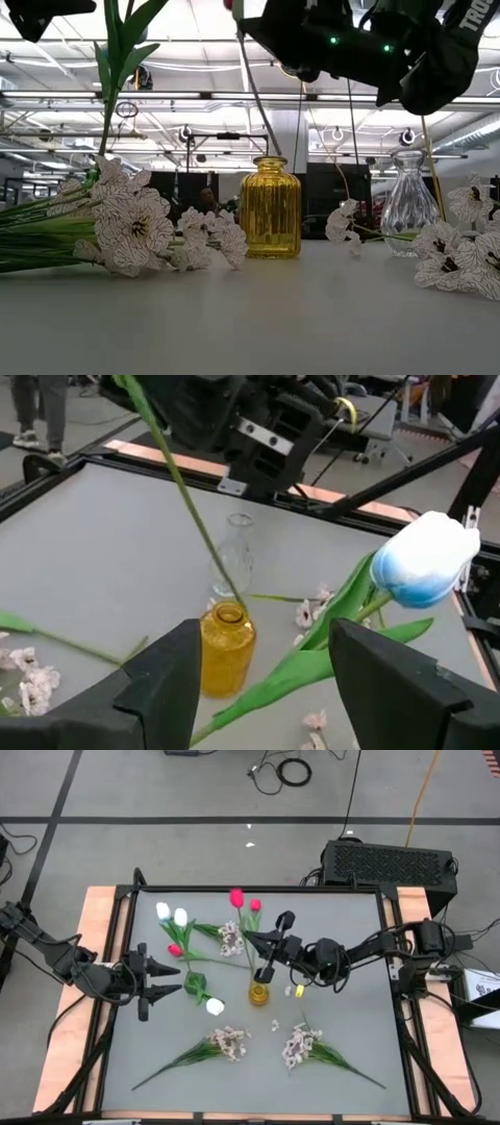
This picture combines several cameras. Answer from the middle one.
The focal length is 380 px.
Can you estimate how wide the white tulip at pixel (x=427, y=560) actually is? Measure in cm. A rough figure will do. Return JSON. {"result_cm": 3}
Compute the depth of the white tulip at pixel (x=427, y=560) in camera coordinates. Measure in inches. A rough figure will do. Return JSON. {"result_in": 6}
